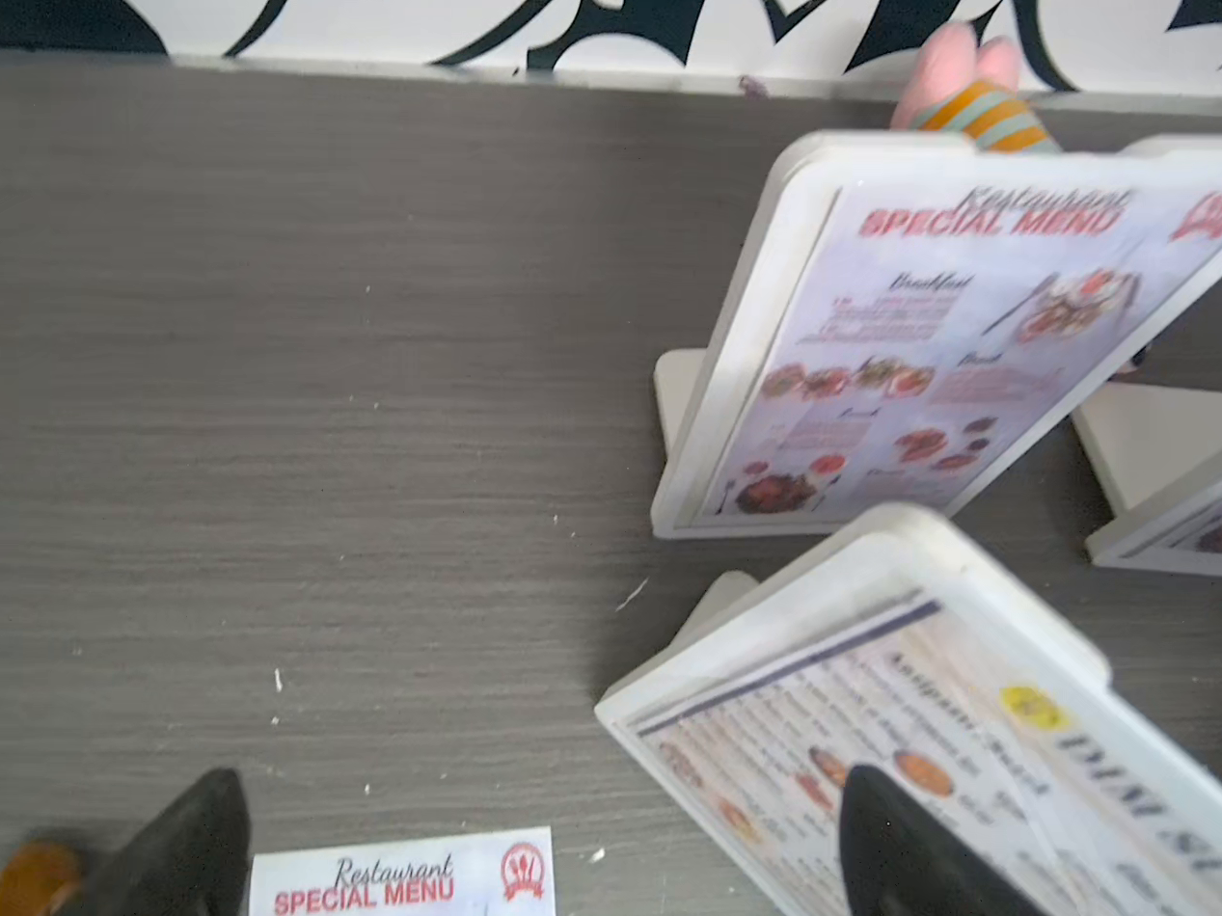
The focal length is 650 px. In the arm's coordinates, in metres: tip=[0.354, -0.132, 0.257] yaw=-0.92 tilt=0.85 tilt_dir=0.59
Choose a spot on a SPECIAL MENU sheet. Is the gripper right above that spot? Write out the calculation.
SPECIAL MENU sheet: at (972, 291)
Spot straight below the gripper: (499, 741)
Offset right in the image ≈ 0.160 m
Offset up in the image ≈ 0.141 m
Image right, in the arm's axes = (cos(yaw), sin(yaw)) = (cos(-0.92), sin(-0.92)) = (0.606, -0.796)
Image up, in the arm's axes = (-sin(yaw), cos(yaw)) = (0.796, 0.606)
Move = offset right × image right + offset up × image up = 0.160 × (0.606, -0.796) + 0.141 × (0.796, 0.606) = (0.209, -0.042) m
New position = tip + move = (0.354, -0.132) + (0.209, -0.042) = (0.563, -0.174) m
Distance to move = √(0.209² + (-0.042)²) = 0.213 m
Lined up (within 0.02 m)? 0.213 ≥ 0.02, so no
